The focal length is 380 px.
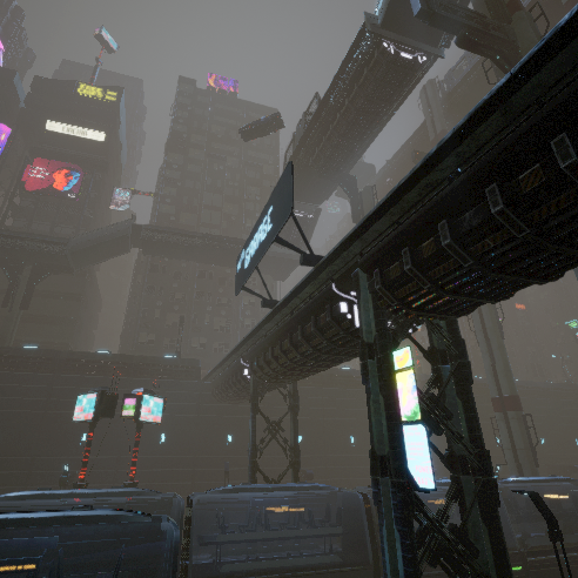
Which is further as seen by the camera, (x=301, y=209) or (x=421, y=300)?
(x=301, y=209)

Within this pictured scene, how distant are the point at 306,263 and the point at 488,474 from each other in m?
7.57

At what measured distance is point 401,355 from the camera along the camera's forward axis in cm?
1012

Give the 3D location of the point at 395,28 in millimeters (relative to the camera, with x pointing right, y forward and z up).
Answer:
(6458, 21833, 15903)

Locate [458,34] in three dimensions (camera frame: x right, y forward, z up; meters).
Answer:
(8.24, 17.56, 12.41)

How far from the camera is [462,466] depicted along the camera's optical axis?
11240 mm

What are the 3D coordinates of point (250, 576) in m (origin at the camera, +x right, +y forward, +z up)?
(-1.64, 16.75, -11.87)

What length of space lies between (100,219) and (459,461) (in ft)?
184

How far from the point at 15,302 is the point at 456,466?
37971 mm

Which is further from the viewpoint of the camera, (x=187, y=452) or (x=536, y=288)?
(x=536, y=288)

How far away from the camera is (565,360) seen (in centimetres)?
7050

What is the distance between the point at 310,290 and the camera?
1455 cm

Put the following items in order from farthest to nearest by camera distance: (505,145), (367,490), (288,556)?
1. (367,490)
2. (288,556)
3. (505,145)

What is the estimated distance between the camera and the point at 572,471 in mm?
41929

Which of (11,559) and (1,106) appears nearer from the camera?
(11,559)

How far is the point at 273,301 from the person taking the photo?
16.3 m

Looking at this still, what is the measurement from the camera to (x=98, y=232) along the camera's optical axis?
3723 cm

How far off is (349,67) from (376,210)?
19.9 m

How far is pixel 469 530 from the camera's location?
10773 mm

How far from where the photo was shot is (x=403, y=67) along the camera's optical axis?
74.5 feet

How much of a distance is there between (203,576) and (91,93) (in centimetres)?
6122

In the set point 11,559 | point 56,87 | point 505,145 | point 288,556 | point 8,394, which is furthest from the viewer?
point 56,87

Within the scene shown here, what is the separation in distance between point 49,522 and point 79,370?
25.4 meters
